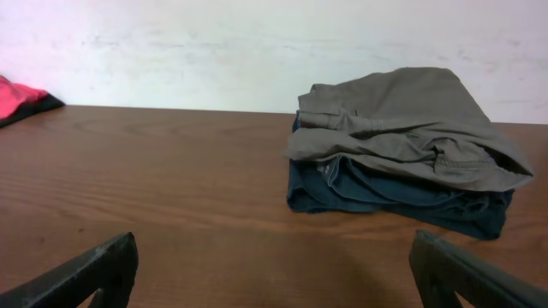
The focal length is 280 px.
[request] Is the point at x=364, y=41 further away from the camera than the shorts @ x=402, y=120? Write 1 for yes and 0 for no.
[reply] 1
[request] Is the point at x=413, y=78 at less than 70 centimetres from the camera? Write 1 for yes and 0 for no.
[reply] 1
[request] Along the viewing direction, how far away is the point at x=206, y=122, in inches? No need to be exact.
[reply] 23 inches
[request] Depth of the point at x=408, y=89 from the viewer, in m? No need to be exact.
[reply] 0.45 metres
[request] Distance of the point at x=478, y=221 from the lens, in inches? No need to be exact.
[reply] 12 inches
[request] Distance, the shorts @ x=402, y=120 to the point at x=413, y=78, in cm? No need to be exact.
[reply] 17 centimetres
